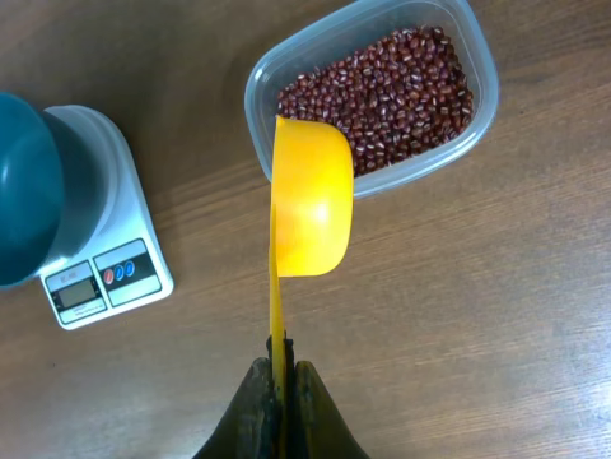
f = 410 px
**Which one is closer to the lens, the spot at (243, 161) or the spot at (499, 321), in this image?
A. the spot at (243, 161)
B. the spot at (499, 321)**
B

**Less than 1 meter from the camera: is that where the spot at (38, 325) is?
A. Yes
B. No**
A

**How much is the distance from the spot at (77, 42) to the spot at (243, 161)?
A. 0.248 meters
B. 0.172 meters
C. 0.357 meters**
A

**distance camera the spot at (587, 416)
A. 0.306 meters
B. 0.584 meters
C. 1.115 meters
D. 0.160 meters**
A

